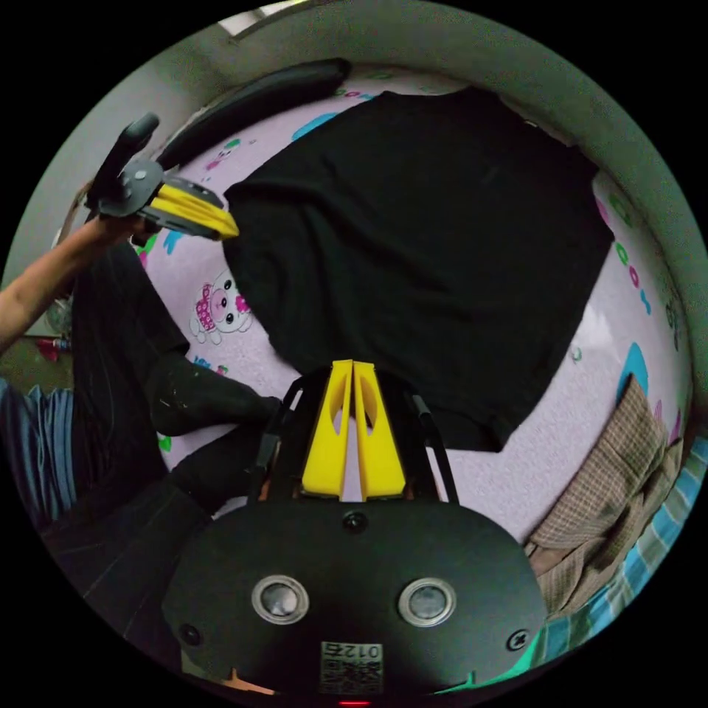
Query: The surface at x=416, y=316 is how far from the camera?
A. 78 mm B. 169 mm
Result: B
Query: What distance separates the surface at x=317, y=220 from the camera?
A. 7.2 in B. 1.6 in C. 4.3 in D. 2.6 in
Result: A
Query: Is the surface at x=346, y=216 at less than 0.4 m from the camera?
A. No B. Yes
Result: B
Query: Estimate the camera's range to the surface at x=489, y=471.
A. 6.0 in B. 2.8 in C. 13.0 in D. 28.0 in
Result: A
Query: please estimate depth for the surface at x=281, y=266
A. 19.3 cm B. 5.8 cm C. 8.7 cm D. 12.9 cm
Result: A
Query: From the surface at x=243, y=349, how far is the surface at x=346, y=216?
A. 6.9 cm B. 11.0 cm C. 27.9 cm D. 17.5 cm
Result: D
